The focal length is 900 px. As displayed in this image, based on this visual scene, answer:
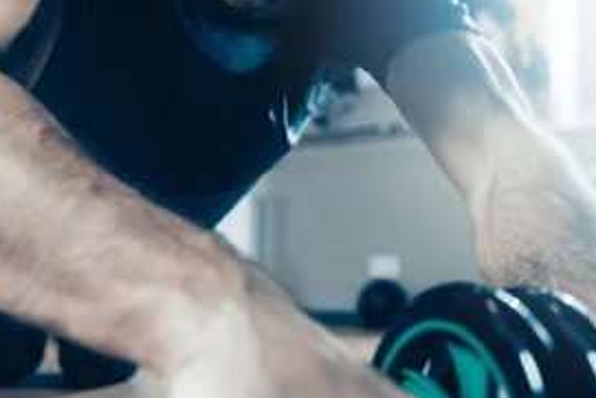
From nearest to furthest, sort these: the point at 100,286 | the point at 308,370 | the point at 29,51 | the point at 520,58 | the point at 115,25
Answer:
1. the point at 308,370
2. the point at 100,286
3. the point at 29,51
4. the point at 115,25
5. the point at 520,58

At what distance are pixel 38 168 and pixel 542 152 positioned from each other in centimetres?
61

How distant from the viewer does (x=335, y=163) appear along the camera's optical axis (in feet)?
11.1

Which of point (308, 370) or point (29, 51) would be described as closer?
point (308, 370)

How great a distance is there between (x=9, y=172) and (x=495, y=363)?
307 mm

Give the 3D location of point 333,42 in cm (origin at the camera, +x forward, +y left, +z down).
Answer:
(120, -5, -21)

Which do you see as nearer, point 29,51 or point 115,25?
point 29,51

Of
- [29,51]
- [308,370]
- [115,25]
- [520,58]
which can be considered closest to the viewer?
[308,370]

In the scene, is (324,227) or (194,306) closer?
(194,306)

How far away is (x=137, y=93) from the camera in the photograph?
44.2 inches

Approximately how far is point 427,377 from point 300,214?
2.98 m

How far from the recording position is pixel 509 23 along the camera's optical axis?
301 centimetres

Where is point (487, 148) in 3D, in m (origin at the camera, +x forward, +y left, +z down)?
(1.04, -0.22, -0.06)

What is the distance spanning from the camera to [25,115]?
23.2 inches

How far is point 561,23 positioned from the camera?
294 centimetres

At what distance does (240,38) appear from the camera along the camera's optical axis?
3.65ft

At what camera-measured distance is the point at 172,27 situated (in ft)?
3.54

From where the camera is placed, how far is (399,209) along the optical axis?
126 inches

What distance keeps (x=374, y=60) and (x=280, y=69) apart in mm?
129

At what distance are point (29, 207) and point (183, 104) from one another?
2.06 ft

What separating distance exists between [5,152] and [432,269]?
8.68 feet

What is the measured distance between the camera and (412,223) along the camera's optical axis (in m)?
3.16

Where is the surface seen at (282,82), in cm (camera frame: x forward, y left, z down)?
(118, 2, -15)
